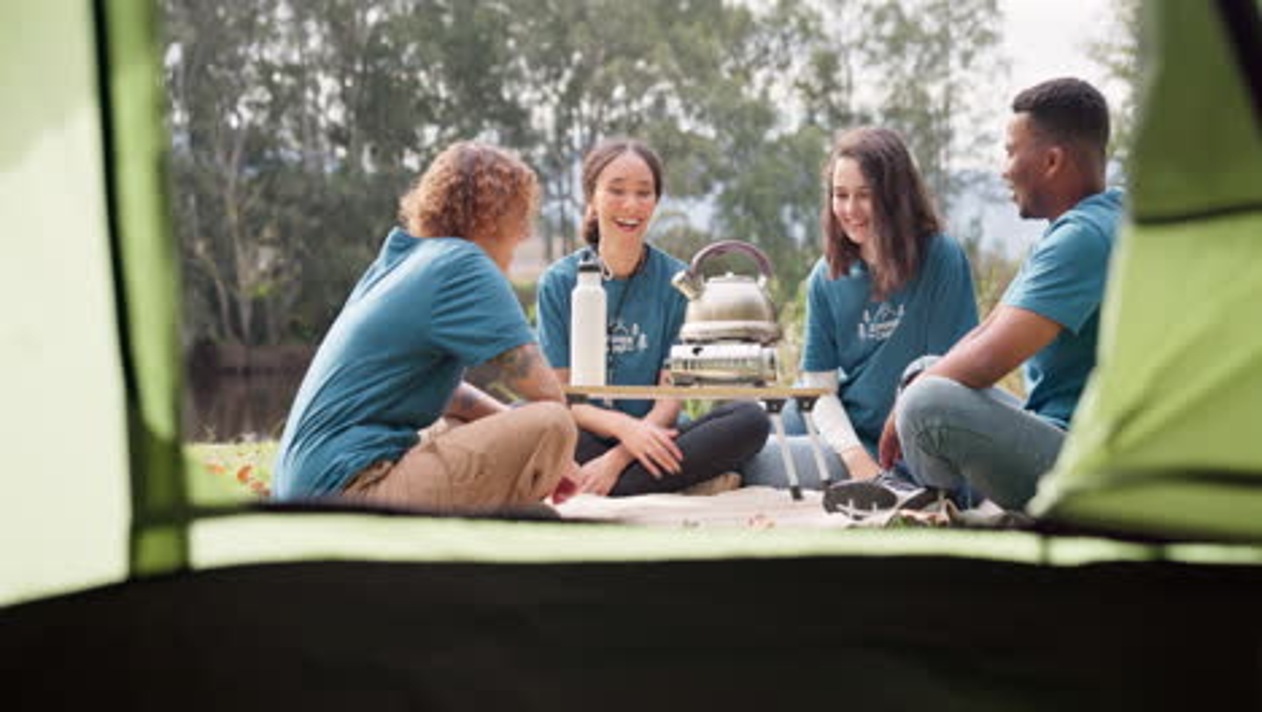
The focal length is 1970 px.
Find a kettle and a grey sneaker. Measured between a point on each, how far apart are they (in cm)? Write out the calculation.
Kettle: at (729, 300), depth ≈ 496.6 cm
Grey sneaker: at (877, 497), depth ≈ 466.7 cm
Offset in the image plane ≈ 58.3 cm
Depth offset = 496.6 − 466.7 = 29.9 cm
Total distance = √(offset in the image plane² + depth offset²) = √(58.3² + 29.9²) = 65.5 cm
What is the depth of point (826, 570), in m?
3.18
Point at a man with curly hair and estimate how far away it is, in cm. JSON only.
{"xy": [424, 354], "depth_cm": 409.0}
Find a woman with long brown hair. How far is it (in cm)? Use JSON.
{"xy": [872, 300], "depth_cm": 505.3}
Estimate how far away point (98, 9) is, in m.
3.18
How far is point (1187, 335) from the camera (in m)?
3.03
